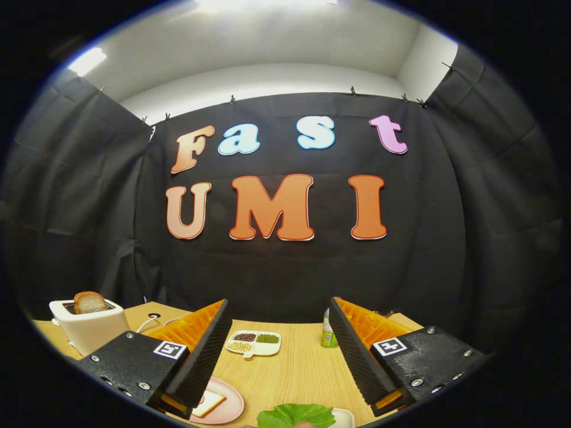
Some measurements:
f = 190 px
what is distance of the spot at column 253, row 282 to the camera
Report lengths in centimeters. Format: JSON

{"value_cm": 78.4}

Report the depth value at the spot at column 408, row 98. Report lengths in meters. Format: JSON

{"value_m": 0.906}

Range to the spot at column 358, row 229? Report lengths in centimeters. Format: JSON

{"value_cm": 77.5}

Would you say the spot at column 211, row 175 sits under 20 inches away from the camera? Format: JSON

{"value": false}

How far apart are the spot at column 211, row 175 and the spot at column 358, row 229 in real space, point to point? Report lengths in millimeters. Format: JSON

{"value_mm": 777}

